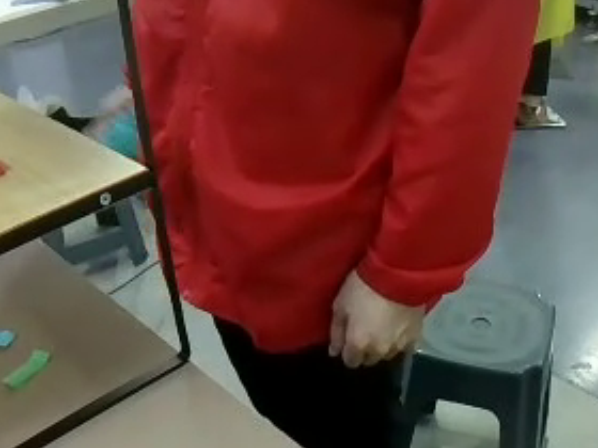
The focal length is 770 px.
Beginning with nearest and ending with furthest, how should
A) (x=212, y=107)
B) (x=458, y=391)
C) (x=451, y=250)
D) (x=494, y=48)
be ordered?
(x=494, y=48), (x=451, y=250), (x=212, y=107), (x=458, y=391)

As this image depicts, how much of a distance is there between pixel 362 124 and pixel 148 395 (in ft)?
0.896

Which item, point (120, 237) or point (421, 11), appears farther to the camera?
point (120, 237)

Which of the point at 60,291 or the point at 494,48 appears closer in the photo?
the point at 494,48

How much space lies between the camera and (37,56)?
381.8 cm

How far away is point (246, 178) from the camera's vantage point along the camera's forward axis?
0.659m

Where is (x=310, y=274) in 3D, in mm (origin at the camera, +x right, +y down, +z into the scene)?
(10, 44, 684)

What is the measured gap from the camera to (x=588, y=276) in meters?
2.117

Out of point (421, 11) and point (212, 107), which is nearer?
point (421, 11)

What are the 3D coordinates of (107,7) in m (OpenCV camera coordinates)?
(-0.484, -0.558, 1.874)

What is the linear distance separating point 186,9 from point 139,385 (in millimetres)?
333

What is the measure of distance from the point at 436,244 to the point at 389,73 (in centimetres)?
14.2

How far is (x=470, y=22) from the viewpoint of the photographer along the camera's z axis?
52.6cm

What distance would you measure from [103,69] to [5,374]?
3152 millimetres

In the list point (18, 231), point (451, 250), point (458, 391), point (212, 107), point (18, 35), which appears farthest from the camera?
point (18, 35)

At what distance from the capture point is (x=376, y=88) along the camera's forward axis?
612 millimetres

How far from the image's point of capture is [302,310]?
2.322ft

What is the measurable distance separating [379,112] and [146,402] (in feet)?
0.967

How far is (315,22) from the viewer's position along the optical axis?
1.863 ft

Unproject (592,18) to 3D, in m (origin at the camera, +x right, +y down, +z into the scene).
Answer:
(1.899, -1.389, 4.688)

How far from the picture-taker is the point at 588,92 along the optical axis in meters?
3.458

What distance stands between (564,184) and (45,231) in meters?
2.424

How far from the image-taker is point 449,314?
1316 mm
